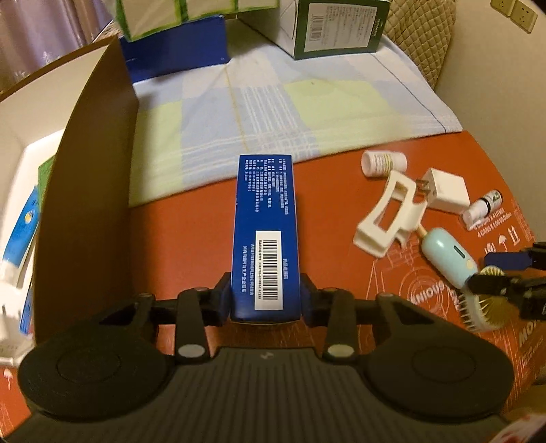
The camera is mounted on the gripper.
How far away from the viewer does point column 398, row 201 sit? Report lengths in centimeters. About 25.9 centimeters from the camera.
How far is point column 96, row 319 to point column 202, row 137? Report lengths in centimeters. roughly 26.3 centimeters
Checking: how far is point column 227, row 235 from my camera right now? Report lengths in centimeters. It's about 23.6 centimeters away.
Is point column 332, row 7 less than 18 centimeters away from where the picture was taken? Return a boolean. false
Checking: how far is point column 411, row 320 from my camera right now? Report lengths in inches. Roughly 2.9 inches.
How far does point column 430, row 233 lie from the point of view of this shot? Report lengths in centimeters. About 21.6 centimeters from the camera.
